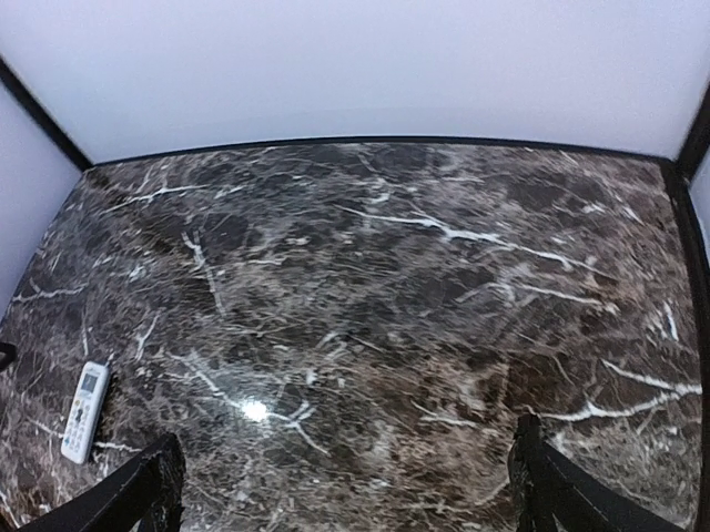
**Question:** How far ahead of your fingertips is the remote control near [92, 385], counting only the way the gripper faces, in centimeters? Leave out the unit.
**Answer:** 22.3

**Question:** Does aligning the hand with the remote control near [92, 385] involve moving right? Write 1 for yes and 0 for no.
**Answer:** 0

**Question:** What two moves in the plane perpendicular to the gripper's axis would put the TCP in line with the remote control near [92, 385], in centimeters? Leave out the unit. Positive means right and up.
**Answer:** [-31.6, -21.4]

